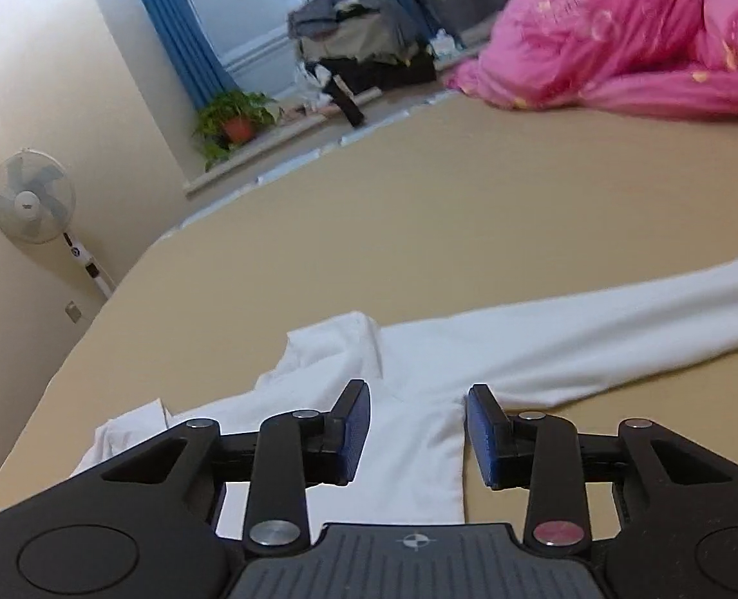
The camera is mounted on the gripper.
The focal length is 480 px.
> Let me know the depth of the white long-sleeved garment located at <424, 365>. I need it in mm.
About 427 mm
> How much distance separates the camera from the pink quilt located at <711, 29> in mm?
About 612 mm
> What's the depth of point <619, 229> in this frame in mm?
About 497 mm
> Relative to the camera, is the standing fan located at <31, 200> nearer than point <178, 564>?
No
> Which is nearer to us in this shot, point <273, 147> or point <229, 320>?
Point <229, 320>
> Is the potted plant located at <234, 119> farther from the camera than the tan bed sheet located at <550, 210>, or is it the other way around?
The potted plant
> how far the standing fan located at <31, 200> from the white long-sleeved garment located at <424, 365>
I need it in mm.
About 2059 mm
